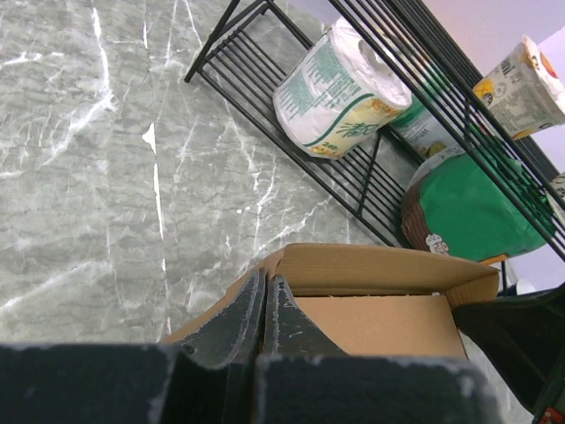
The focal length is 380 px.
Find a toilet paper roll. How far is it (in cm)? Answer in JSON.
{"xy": [341, 93], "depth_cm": 32.5}
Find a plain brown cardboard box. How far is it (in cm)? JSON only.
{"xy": [365, 294], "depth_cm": 23.2}
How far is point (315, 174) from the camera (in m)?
0.38
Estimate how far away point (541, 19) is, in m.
0.63
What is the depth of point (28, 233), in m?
0.22
